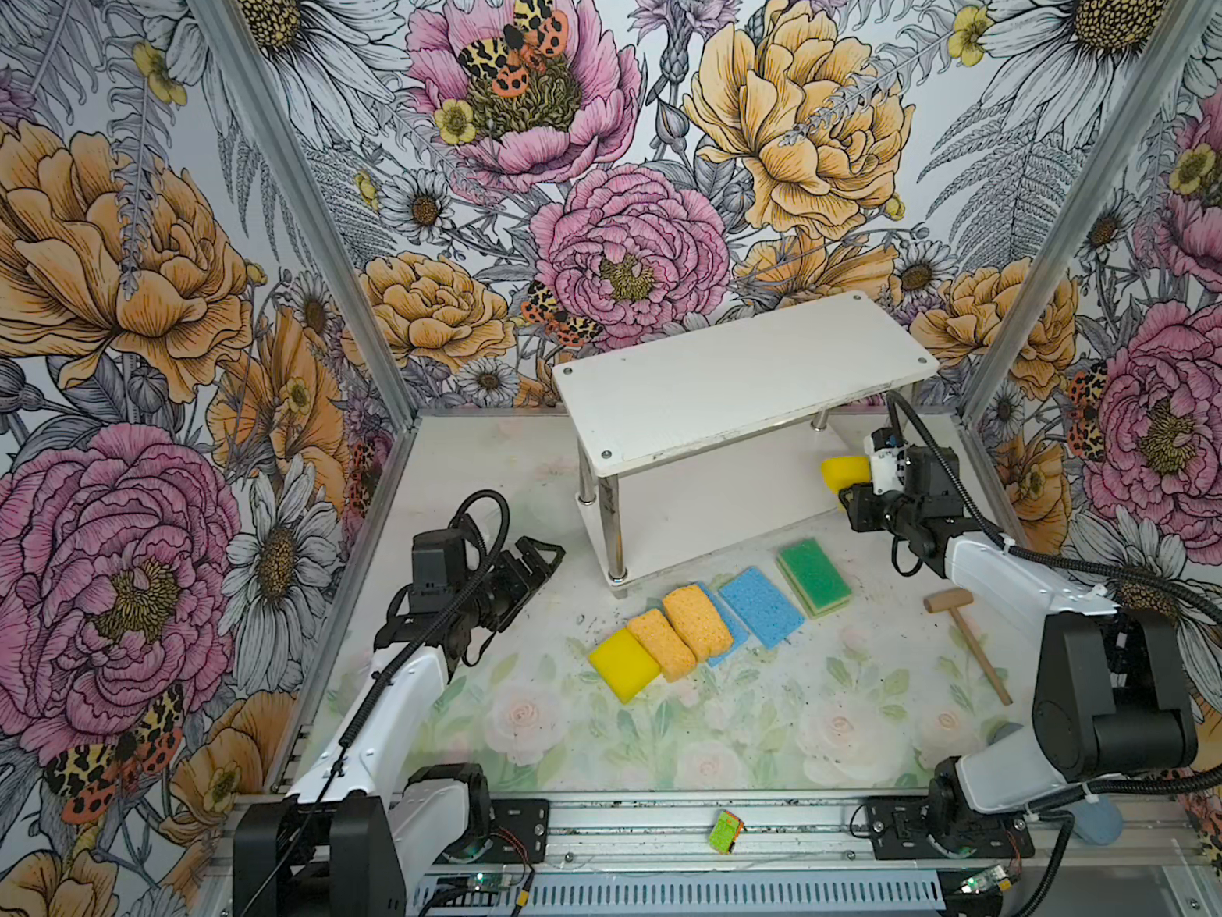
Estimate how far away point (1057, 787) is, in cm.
53.0
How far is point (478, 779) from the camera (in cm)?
68.3
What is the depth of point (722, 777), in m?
0.79
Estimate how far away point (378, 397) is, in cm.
119.2
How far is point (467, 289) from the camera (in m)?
1.07
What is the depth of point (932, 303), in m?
1.10
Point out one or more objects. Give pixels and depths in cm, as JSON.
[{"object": "white two-tier shelf", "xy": [691, 447], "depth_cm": 72.6}, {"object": "orange sponge", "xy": [696, 621], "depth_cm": 89.6}, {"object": "green sponge", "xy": [823, 591], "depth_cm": 93.6}, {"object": "blue grey oval pad", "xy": [1099, 822], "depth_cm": 74.7}, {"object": "orange sponge", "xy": [673, 660], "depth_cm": 87.2}, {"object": "blue sponge under orange", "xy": [737, 627], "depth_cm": 92.2}]
